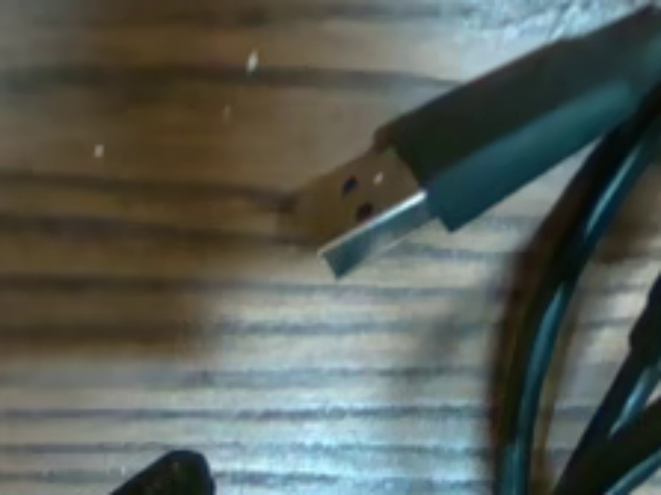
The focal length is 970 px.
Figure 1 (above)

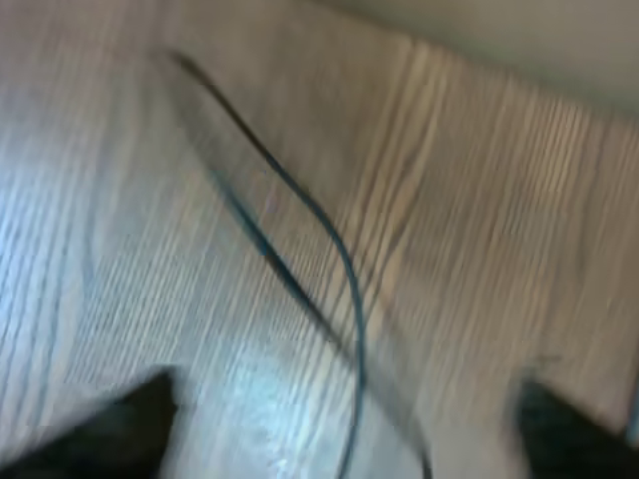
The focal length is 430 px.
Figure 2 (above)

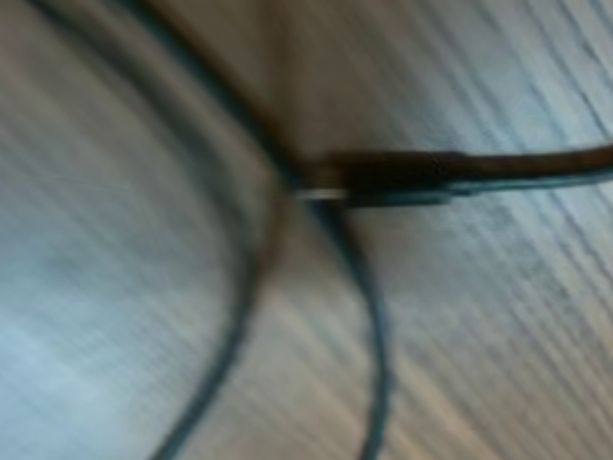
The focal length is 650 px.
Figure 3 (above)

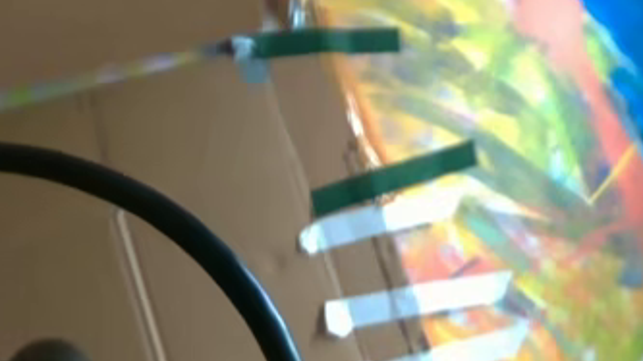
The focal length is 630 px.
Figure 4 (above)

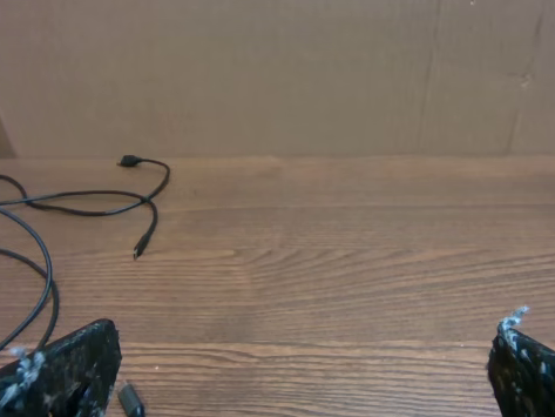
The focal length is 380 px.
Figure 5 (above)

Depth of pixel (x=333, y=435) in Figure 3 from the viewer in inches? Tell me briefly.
Roughly 6.6 inches.
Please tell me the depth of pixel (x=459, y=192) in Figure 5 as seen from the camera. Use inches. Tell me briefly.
Somewhere near 19.2 inches.
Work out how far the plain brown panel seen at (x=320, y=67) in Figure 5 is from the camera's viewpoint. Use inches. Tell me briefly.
It's about 21.8 inches away.
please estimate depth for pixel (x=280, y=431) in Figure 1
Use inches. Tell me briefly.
It's about 4.9 inches away.
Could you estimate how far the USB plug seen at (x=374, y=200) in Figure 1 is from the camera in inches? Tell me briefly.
Maybe 4.4 inches.
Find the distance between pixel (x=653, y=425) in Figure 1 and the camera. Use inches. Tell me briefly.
I'd say 3.0 inches.
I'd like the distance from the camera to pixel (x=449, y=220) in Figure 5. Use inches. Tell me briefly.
About 17.0 inches.
